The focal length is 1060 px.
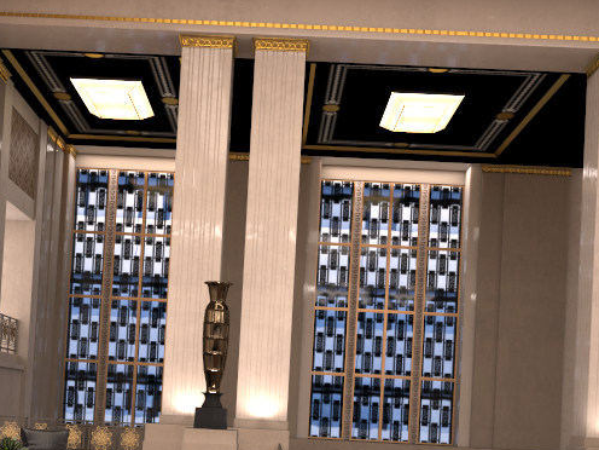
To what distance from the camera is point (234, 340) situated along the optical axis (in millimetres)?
21164

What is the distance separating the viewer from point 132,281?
72.1 feet

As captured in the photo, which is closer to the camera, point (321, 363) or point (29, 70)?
point (29, 70)

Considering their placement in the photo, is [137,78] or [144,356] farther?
[144,356]

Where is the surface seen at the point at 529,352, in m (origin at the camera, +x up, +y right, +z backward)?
(-2.54, 4.57, -21.27)

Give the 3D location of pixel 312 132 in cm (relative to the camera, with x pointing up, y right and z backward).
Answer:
(172, 23, -2063)

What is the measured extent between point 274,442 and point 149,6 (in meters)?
6.21

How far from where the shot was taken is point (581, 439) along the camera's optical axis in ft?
47.7

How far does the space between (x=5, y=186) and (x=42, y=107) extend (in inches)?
99.8

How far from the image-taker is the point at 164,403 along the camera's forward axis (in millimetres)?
14328

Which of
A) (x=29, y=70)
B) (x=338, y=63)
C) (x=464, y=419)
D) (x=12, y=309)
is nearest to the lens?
(x=338, y=63)

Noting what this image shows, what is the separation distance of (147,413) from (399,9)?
10.3 meters

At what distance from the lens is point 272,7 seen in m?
15.1

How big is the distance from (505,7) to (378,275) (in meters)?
8.06

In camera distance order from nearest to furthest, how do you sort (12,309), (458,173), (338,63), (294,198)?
(294,198)
(338,63)
(12,309)
(458,173)

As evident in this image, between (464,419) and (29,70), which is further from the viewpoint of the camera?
(464,419)

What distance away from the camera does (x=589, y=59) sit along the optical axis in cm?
1559

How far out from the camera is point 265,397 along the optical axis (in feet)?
47.2

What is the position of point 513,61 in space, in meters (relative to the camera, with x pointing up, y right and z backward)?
(2.28, 3.02, -15.75)

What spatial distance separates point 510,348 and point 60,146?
9.81m

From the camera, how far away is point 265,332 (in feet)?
47.7

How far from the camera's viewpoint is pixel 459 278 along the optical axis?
22152mm

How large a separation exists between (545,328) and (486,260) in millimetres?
1782
